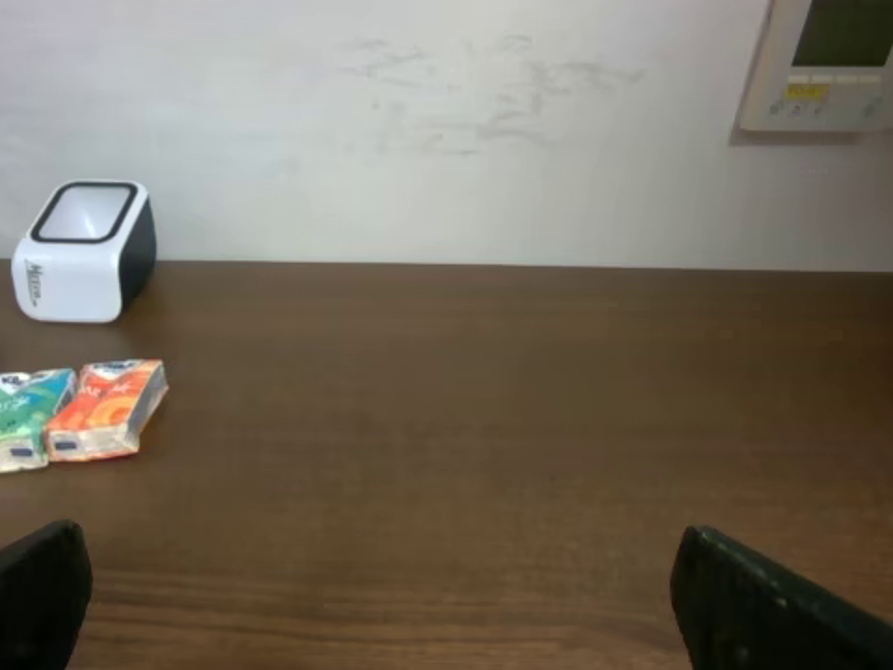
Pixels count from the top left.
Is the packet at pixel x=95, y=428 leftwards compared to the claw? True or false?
true
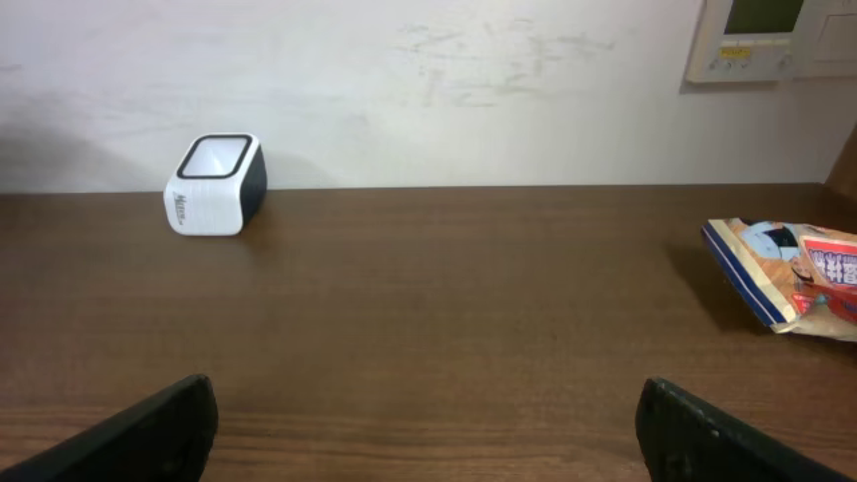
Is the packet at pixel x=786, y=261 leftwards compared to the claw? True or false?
false
